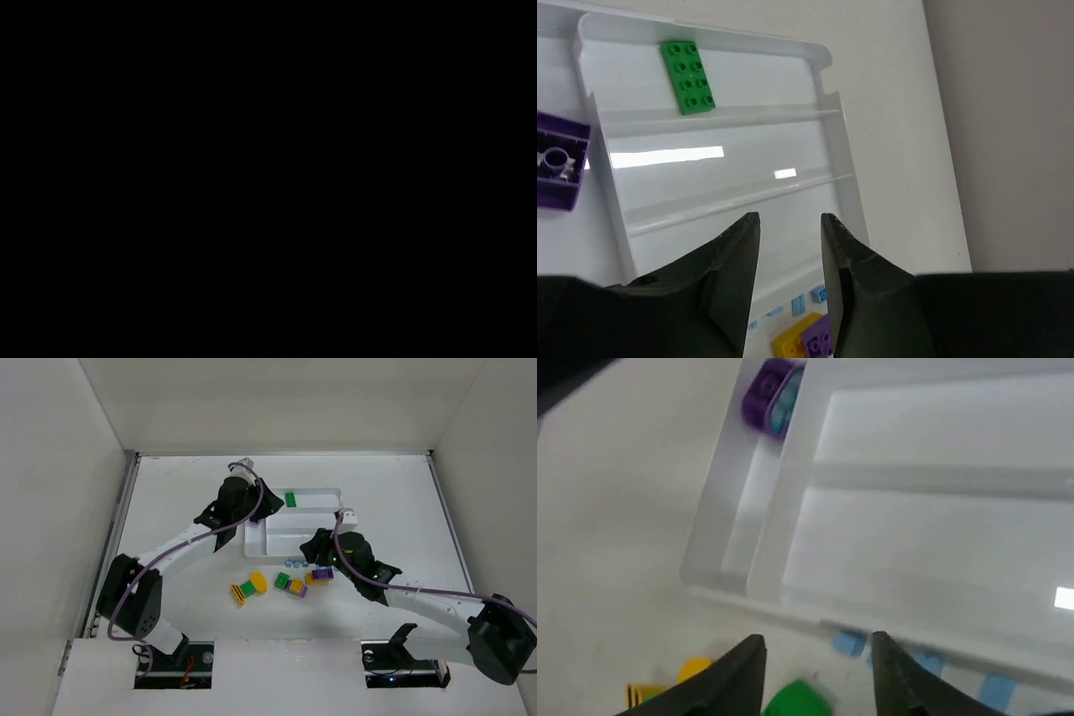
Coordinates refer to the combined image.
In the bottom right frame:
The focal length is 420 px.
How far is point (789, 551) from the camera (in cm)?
31.5
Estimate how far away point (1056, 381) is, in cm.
24.7
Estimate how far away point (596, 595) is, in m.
0.432
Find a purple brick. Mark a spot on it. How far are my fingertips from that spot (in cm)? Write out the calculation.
Where the fingertips would meet: pixel (818, 641), depth: about 14.9 cm
Purple brick: pixel (769, 382), depth: about 30.9 cm
Ahead = object depth - fingertip depth = 30.9 - 14.9 = 16.0 cm
Right of the fingertips: about -4.1 cm
Down from the fingertips: about -17.2 cm
Straight-line distance = sqrt(ahead^2 + right^2 + down^2) = sqrt(16.0^2 + (-4.1)^2 + (-17.2)^2) = 23.8 cm
